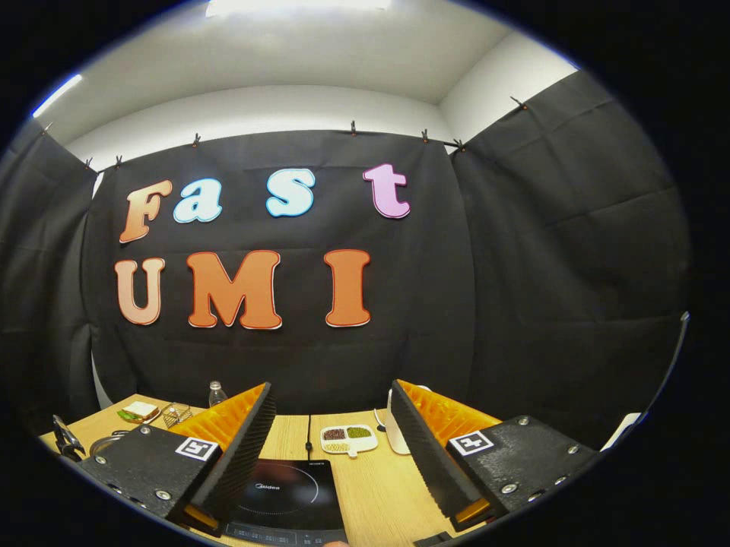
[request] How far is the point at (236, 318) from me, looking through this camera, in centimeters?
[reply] Its depth is about 78.0 centimeters.
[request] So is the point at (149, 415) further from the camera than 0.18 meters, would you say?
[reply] Yes.
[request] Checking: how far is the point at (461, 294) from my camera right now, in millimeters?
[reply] Somewhere near 996 millimeters.
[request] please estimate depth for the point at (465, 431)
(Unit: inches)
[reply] Roughly 3.2 inches.
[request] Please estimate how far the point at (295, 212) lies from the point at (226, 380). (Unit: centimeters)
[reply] About 79.4 centimeters.
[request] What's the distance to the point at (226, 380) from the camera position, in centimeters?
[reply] 73.7 centimeters from the camera.
